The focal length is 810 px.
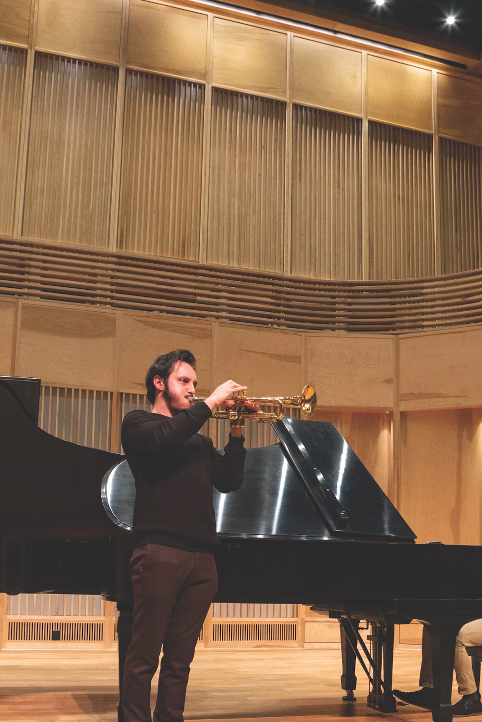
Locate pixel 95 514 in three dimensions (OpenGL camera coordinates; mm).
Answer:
(-724, -766, -4030)

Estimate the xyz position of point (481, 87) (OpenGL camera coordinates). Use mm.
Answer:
(2722, 3074, -9429)

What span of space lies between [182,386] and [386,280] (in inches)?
227

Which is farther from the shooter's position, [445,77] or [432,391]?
[445,77]

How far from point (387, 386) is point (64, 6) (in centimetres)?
481

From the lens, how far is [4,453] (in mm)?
3794

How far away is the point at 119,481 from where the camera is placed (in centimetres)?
345

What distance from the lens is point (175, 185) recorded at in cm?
821

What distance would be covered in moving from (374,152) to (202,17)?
2.24 metres

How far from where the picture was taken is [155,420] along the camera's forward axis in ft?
8.80

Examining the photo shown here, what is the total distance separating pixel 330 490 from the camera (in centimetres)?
368

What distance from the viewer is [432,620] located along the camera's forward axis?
11.3 ft

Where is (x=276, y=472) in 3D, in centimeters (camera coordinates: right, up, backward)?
(17, -53, -383)

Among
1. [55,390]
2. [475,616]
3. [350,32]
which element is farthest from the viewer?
[350,32]

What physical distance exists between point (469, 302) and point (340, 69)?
2.97 metres

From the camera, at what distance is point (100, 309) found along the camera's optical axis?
7.37 m

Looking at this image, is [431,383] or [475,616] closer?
[475,616]

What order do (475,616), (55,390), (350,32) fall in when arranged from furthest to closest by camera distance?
(350,32) > (55,390) > (475,616)

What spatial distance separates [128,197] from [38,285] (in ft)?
4.33

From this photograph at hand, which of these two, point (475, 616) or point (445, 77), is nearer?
point (475, 616)

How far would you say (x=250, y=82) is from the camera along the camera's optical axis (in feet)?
28.3

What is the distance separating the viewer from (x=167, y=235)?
8075mm

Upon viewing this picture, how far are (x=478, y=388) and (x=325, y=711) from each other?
14.5ft
